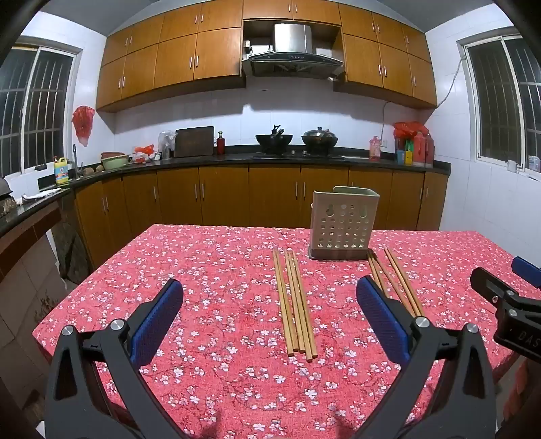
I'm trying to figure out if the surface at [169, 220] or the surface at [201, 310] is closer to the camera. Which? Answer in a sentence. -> Of the two, the surface at [169, 220] and the surface at [201, 310], the one nearest the camera is the surface at [201, 310].
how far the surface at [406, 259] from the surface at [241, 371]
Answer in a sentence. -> The segment joining the surface at [406, 259] and the surface at [241, 371] has a length of 0.422 meters.
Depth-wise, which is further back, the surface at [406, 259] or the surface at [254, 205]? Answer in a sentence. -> Comparing how far the surface at [406, 259] and the surface at [254, 205] are from the camera, the farther is the surface at [254, 205].
